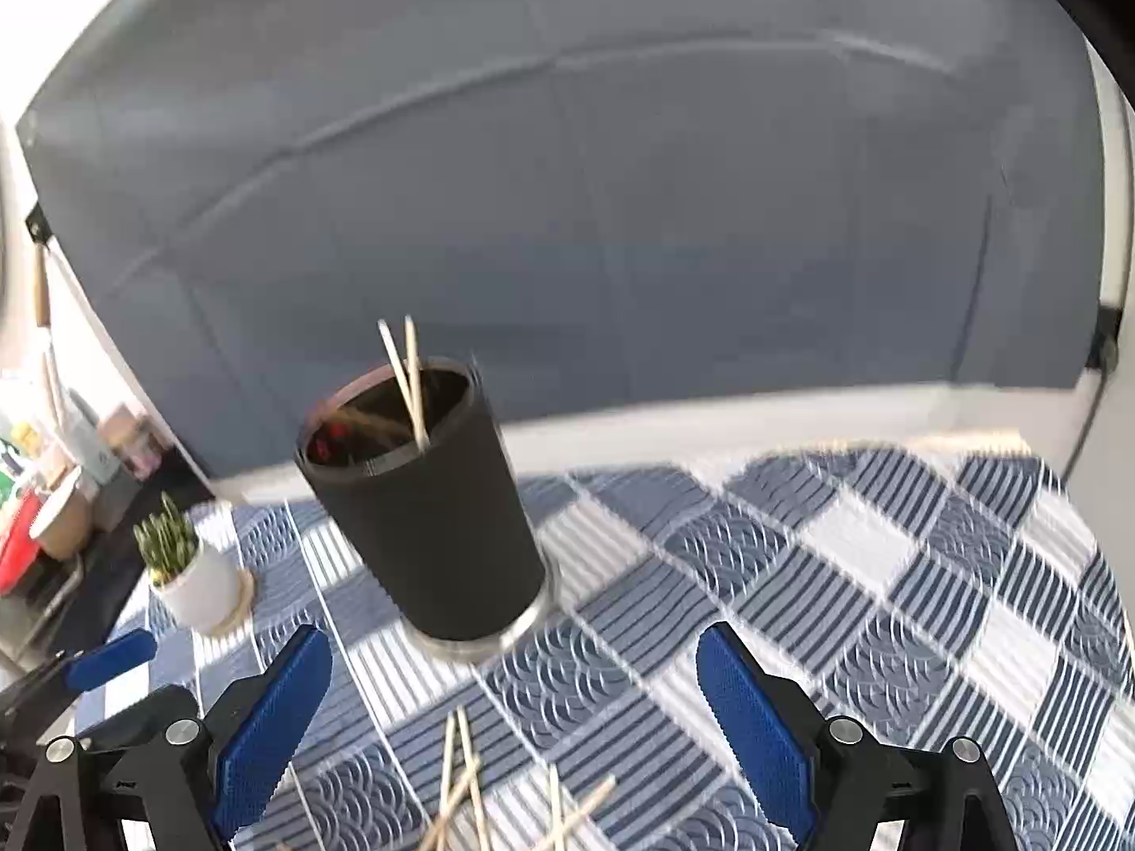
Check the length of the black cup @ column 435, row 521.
17.9 cm
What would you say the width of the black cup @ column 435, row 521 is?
9.3 cm
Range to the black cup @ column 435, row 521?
23.7 cm
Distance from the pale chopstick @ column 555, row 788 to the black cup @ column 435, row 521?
16.1 cm
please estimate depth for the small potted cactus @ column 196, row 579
35.4 cm
